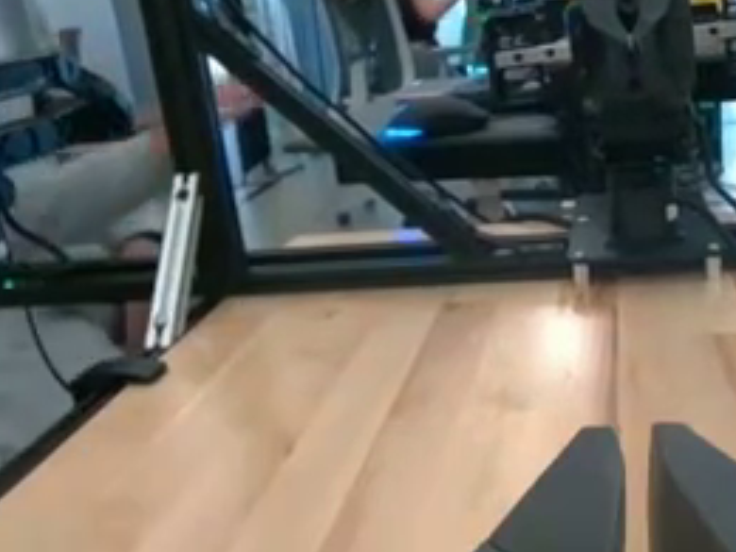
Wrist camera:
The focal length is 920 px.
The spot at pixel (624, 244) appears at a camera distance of 72.6 cm.
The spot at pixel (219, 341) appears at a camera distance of 72.1 cm.
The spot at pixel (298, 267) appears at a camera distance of 82.1 cm.
